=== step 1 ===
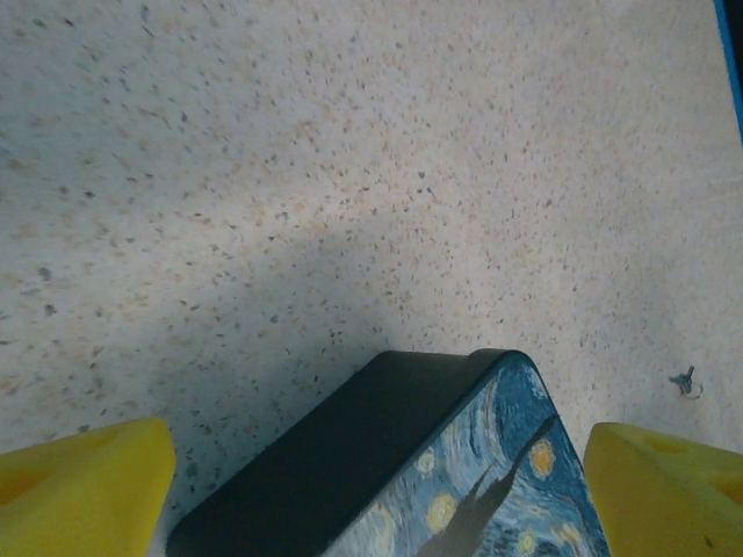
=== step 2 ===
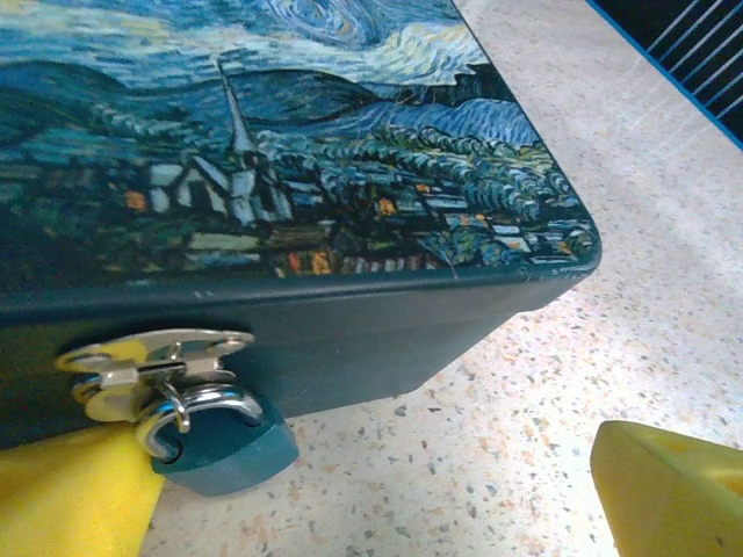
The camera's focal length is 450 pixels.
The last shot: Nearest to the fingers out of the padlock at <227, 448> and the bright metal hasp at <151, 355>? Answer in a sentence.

Pretty sure it's the padlock.

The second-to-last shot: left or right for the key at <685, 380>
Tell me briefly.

Should be right.

